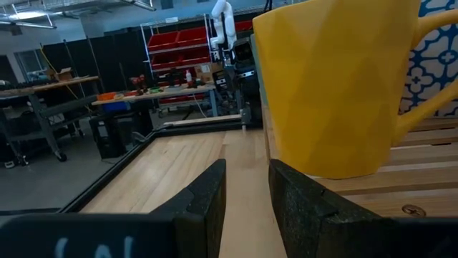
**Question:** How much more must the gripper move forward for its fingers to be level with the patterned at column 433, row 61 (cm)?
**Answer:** 10.0

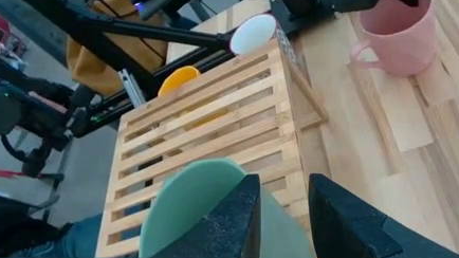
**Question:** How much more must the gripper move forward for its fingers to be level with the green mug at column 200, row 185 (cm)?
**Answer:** 10.2

